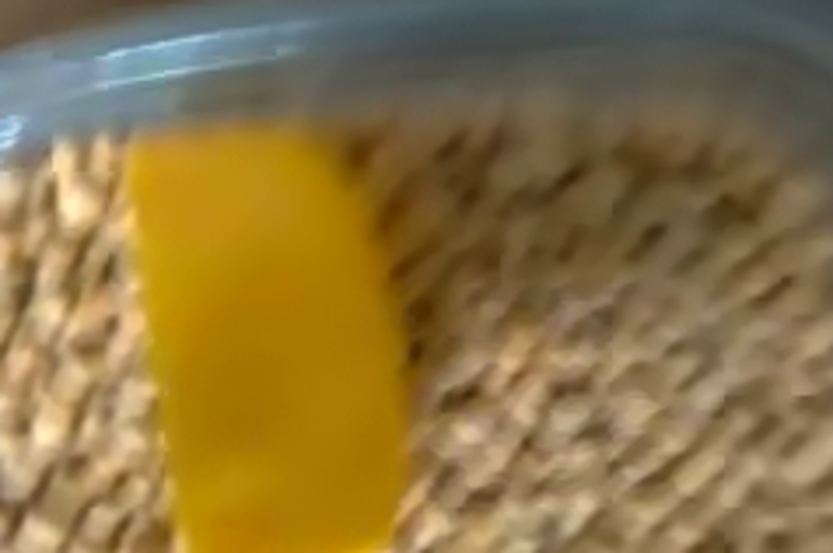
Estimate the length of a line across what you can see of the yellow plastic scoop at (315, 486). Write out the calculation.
Real size ≈ 3.3 cm
Edge pixels: (169, 509), (408, 473)
Apparent size = √((408 - 169)² + (509 - 473)²) = 242 px
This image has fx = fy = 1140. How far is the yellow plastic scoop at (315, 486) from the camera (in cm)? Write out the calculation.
Distance = focal length × real size / apparent size = 1140 × 3.3 / 242 = 15.5 cm
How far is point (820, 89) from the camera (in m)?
0.142
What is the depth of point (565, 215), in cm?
16.2
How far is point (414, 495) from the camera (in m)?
0.168
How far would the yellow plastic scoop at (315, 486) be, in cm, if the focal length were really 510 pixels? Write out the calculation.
Distance = focal length × real size / apparent size = 510 × 3.3 / 242 = 7.0 cm
